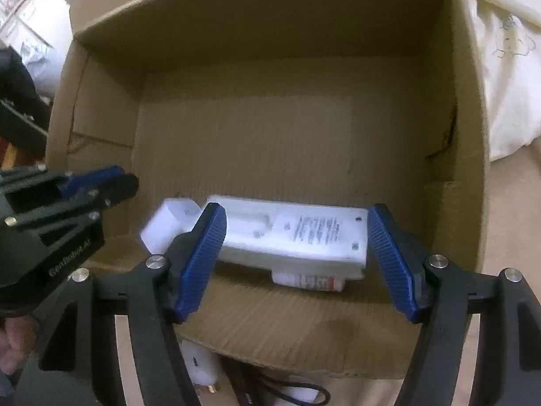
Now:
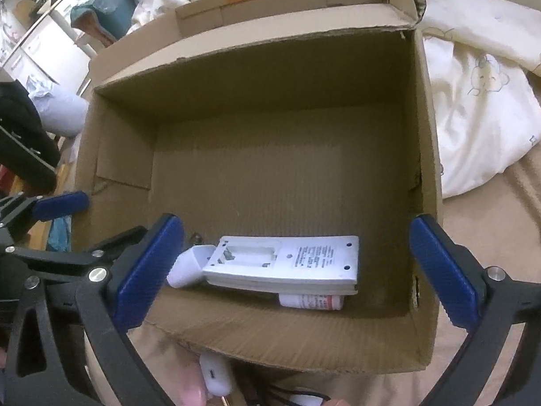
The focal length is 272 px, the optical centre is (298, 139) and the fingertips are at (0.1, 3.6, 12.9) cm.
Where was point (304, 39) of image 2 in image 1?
out of view
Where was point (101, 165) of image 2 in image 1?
[78, 120]
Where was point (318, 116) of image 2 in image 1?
[325, 66]
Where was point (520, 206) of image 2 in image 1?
out of view
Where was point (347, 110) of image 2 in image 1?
[359, 60]
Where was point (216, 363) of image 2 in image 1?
[200, 350]
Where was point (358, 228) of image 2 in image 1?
[368, 198]
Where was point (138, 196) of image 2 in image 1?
[119, 155]
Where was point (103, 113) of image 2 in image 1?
[83, 62]
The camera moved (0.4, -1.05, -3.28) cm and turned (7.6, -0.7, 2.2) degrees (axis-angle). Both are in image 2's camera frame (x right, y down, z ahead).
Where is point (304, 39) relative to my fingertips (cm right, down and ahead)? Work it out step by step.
In image 1: out of view, so can't triangulate
Depth by eye ~ 15.2 cm
Right of the camera ~ 0.4 cm
Down from the camera ~ -5.9 cm
Offset = (right, down, depth) - fingertips = (0.4, -5.9, 15.2) - (0.1, 3.6, 12.9) = (0.3, -9.5, 2.3) cm
Between the fingers? no
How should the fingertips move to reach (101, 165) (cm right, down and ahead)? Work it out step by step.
In image 1: (78, 120)
Lens distortion: too large to triangulate
Depth by eye ~ 21.6 cm
Right of the camera ~ -19.5 cm
Down from the camera ~ 2.6 cm
Offset = (right, down, depth) - fingertips = (-19.5, 2.6, 21.6) - (0.1, 3.6, 12.9) = (-19.6, -1.0, 8.7) cm
Between the fingers? no
